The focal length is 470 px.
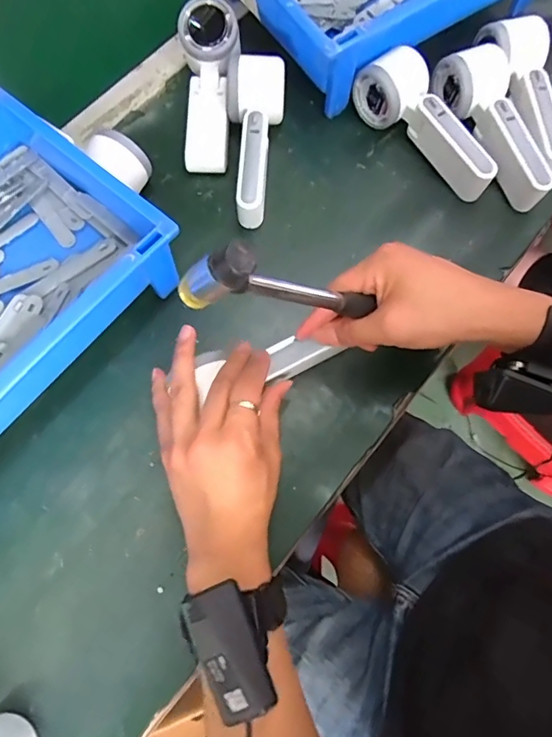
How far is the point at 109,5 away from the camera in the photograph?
1066 mm

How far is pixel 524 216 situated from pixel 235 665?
453 mm

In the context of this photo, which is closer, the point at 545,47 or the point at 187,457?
the point at 187,457

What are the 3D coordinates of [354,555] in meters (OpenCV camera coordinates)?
(0.104, 0.247, 0.622)

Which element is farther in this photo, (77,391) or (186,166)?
(186,166)

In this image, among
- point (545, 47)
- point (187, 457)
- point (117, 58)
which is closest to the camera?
point (187, 457)

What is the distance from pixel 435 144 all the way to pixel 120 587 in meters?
0.481

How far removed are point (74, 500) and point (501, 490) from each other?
1.521 ft

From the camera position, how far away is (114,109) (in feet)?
1.629

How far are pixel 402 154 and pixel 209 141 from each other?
7.77 inches

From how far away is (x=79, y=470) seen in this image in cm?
39.5

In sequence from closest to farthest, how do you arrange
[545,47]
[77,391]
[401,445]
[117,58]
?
[77,391] < [545,47] < [401,445] < [117,58]

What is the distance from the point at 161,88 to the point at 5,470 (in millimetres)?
418

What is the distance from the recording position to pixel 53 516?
384 millimetres

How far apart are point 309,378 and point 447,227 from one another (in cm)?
20.5

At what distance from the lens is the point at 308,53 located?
44.4 centimetres

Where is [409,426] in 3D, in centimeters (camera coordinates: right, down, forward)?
(18.2, 7.9, 64.0)

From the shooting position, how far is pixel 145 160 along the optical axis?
1.431ft

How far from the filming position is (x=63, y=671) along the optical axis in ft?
1.154

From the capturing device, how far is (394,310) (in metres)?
0.324

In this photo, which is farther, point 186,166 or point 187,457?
point 186,166

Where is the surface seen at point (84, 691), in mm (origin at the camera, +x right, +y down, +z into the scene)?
(-142, 239, 348)

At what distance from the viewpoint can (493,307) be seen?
0.315 m
